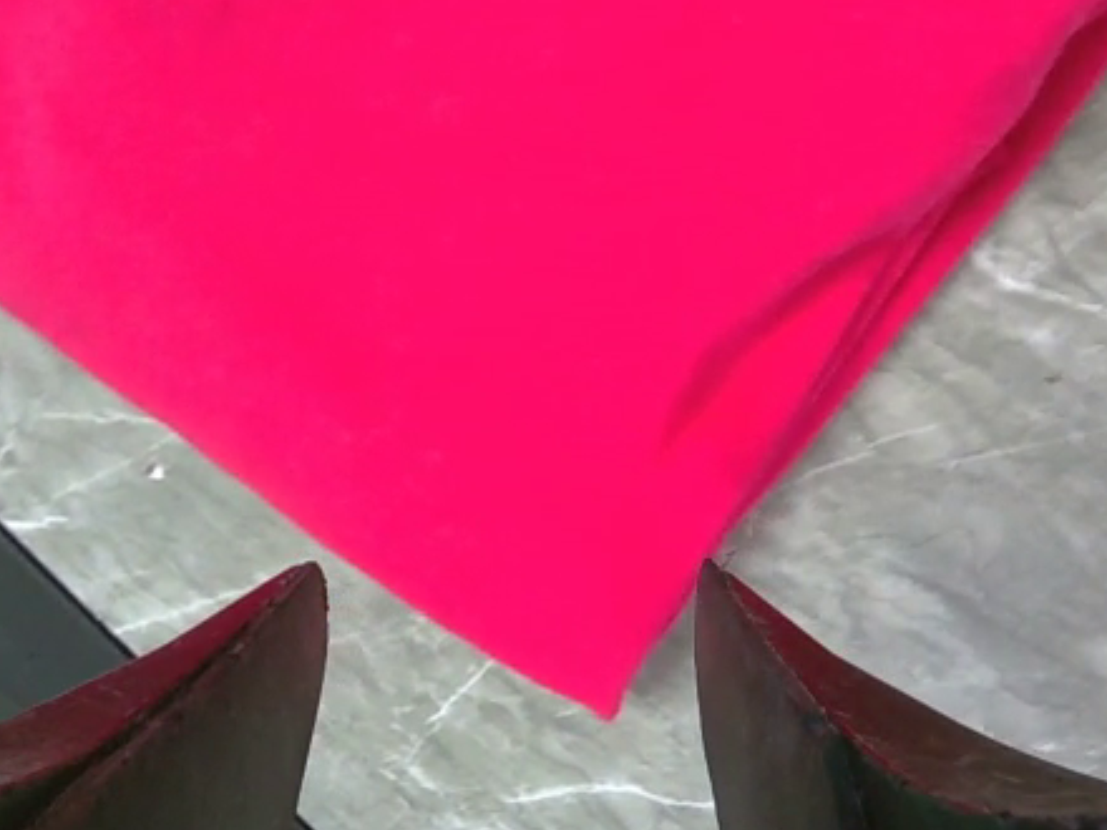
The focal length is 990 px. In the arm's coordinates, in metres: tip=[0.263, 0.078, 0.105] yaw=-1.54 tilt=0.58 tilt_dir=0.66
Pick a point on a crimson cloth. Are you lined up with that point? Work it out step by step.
Crimson cloth: at (501, 202)
Going straight down, the gripper lands at: (653, 412)
Offset right in the image ≈ -0.034 m
Offset up in the image ≈ 0.043 m
Image right, in the arm's axes = (cos(yaw), sin(yaw)) = (cos(-1.54), sin(-1.54)) = (0.031, -1.000)
Image up, in the arm's axes = (-sin(yaw), cos(yaw)) = (1.000, 0.031)
Move = offset right × image right + offset up × image up = -0.034 × (0.031, -1.000) + 0.043 × (1.000, 0.031) = (0.042, 0.035) m
New position = tip + move = (0.263, 0.078) + (0.042, 0.035) = (0.305, 0.113) m
Length of the move = √(0.042² + 0.035²) = 0.055 m
Lined up (within 0.02 m)? 0.055 ≥ 0.02, so no
